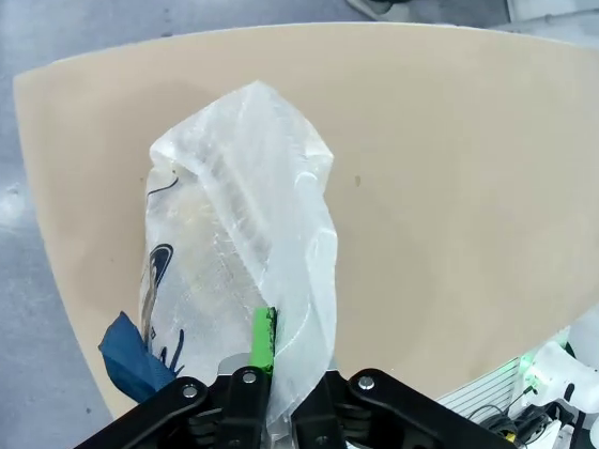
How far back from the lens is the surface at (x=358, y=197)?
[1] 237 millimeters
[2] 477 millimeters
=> 2
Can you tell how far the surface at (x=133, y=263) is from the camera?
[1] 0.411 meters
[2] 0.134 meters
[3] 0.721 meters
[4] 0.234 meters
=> 1
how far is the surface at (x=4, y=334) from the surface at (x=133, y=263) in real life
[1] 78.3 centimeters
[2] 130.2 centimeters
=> 2
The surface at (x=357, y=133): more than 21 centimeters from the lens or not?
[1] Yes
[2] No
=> 1
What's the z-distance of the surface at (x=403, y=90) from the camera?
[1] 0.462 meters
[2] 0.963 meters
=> 1
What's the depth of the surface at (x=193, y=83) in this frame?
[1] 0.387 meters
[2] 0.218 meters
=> 1
